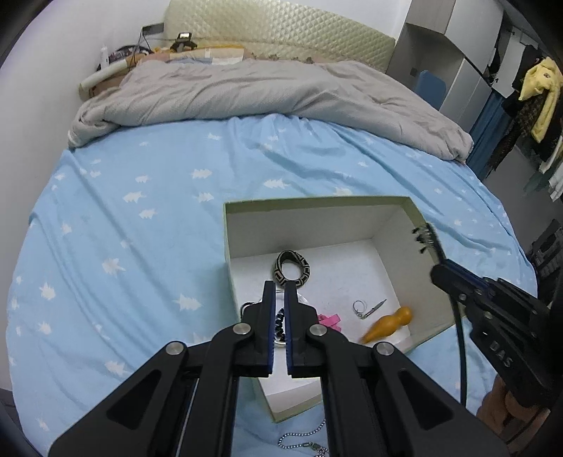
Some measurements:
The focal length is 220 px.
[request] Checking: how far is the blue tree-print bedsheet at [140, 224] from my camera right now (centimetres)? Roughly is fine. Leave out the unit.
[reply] 27
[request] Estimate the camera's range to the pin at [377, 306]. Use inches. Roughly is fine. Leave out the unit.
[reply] 11
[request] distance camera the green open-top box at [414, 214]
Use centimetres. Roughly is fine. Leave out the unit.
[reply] 25
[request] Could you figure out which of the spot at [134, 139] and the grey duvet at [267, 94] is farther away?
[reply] grey duvet at [267, 94]
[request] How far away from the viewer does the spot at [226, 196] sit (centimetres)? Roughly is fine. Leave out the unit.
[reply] 33
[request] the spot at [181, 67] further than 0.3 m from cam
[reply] Yes
